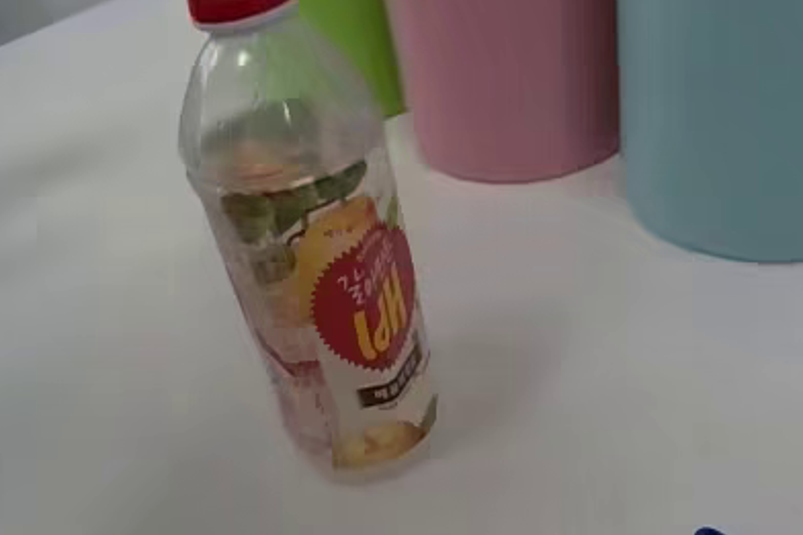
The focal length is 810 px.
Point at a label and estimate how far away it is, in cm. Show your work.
Pixel: (330, 294)
Edges: (256, 340), (416, 296)
Size in the image = sqrt((416 - 256)**2 + (340 - 296)**2) = 166 px
Real size ~ 6.2 cm
Distance from the camera = focal length * real size / size in the image = 810 * 6.2 / 166 = 30.3 cm
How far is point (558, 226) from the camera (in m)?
0.451
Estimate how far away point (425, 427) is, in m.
0.334
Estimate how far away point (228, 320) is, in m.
0.438
